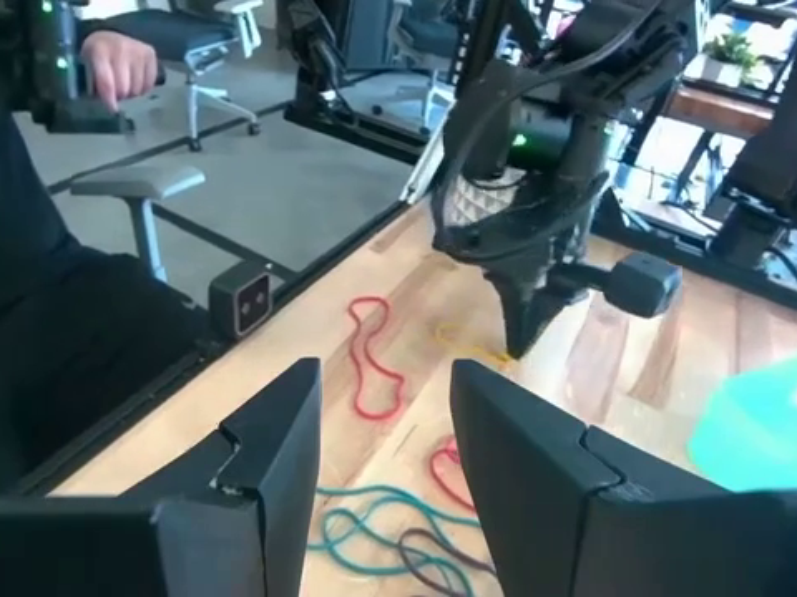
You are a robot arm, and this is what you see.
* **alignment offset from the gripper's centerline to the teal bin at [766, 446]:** right: 10.2in, down: 6.2in
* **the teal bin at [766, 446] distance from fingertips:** 14.2in
